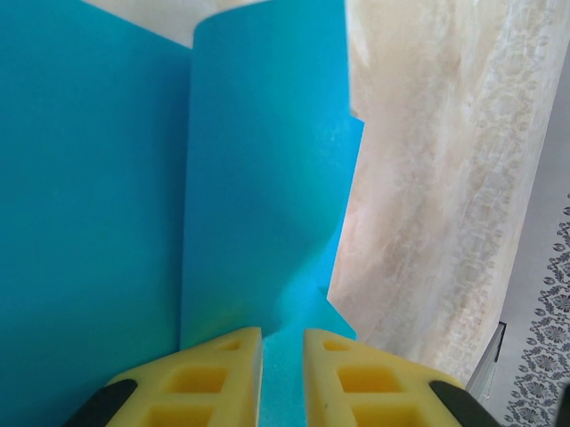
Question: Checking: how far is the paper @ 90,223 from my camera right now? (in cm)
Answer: 5.7

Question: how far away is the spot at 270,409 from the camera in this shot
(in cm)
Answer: 10.8

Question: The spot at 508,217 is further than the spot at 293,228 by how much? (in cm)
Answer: 28.2

